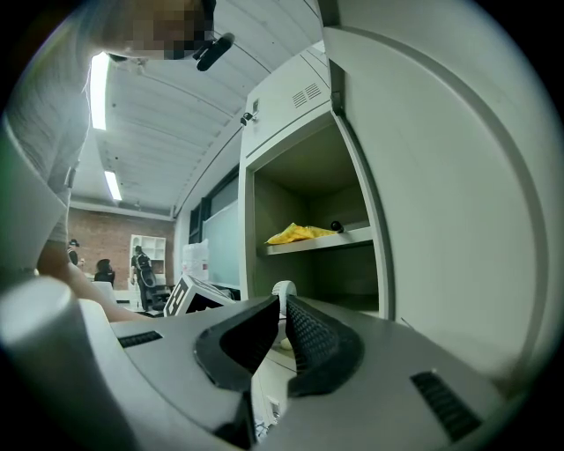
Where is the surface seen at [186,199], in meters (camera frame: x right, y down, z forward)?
(-2.331, -0.674, 2.822)

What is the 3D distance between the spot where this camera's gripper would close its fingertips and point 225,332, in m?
0.06

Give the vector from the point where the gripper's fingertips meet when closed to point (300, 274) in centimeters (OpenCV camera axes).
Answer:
(7.9, 12.7, 38.0)

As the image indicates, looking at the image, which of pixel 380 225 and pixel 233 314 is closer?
pixel 233 314

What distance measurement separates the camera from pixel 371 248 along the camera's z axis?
0.47m

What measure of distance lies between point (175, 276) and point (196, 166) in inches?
116.20

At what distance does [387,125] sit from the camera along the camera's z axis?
0.08m

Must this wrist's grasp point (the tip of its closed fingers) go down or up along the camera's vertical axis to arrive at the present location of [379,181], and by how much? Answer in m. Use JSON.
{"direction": "up", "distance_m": 0.108}

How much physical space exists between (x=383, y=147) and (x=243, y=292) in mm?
335

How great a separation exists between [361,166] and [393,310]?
18.0 cm

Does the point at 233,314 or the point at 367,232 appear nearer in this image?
the point at 233,314

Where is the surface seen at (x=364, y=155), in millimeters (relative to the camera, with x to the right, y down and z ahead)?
(114, -99, 155)

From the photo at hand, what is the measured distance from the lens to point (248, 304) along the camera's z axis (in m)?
0.09

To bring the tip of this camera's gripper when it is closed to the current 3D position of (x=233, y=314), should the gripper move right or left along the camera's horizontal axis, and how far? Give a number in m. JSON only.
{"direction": "left", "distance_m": 0.023}

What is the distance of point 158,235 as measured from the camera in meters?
3.07

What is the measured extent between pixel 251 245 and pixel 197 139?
7.579 feet

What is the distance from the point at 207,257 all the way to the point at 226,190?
1.51 meters

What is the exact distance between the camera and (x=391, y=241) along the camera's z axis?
4.91 inches

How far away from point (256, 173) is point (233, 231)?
1.58m

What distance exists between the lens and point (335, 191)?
0.57 m

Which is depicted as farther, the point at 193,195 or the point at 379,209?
the point at 193,195

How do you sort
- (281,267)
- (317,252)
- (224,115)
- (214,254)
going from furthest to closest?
(214,254) > (224,115) > (317,252) > (281,267)

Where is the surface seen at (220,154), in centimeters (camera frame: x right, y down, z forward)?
(-90.3, -107.4, 173.2)

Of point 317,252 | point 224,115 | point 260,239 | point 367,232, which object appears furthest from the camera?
point 224,115

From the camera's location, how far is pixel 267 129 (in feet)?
0.97

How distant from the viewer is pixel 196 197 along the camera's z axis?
111.27 inches

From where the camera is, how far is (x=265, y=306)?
3.49 inches
